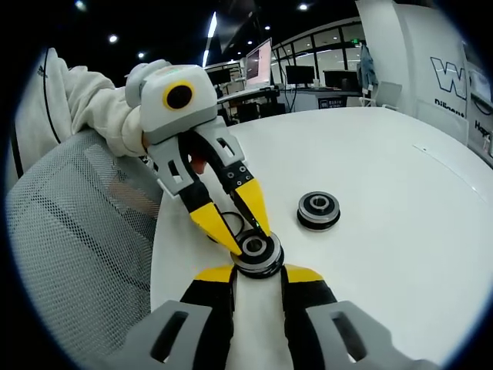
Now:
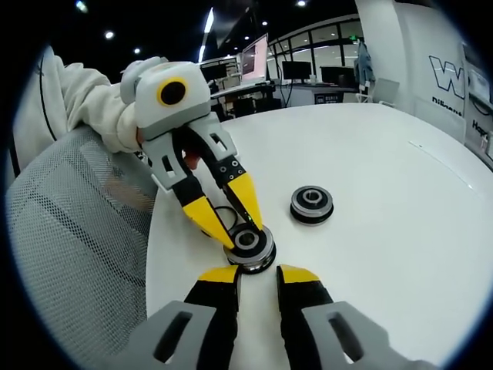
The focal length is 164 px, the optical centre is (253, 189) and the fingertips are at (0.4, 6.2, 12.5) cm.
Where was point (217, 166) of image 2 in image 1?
[225, 171]
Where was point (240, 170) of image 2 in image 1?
[248, 176]
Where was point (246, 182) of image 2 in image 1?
[254, 188]
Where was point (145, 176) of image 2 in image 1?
[150, 180]
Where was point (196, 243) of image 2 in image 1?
[202, 249]
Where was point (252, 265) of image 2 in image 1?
[260, 271]
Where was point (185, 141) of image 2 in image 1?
[191, 145]
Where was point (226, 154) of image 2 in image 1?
[233, 160]
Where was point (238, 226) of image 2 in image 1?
[245, 232]
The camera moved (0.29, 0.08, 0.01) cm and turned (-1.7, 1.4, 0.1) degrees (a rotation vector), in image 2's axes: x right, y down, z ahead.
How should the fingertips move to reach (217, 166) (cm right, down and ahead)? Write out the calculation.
Match in image 1: (225, 171)
Lens distortion: small
With the camera's turn undone = (225, 171) rotated by (1.7, -1.4, -0.1) degrees = (221, 166)
Shift in x = 221 − 217 = 4 px, too small to triangulate
Estimated depth ≈ 13.5 cm
Right of the camera ≈ -3.1 cm
Down from the camera ≈ -2.0 cm
Offset = (right, down, depth) − fingertips = (-3.1, -2.0, 13.5) − (0.4, 6.2, 12.5) = (-3.5, -8.2, 1.0) cm
If I closed now, would that point be between the fingertips? no
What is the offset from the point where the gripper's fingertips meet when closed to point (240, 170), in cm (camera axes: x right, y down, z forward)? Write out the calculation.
Match in image 1: (248, 176)
Lens distortion: small
With the camera's turn undone = (248, 176) rotated by (1.7, -1.4, -0.1) degrees = (244, 171)
Shift in x = 244 − 240 = 4 px, too small to triangulate
Estimated depth ≈ 13.6 cm
Right of the camera = (x − centre x) × depth ÷ focal length = (240 − 253) × 13.6 ÷ 164 = -1.1 cm
Down from the camera = (y − centre y) × depth ÷ focal length = (170 − 189) × 13.6 ÷ 164 = -1.6 cm
Offset = (right, down, depth) − fingertips = (-1.1, -1.6, 13.6) − (0.4, 6.2, 12.5) = (-1.5, -7.8, 1.1) cm
If I closed now, would that point be between the fingertips? no
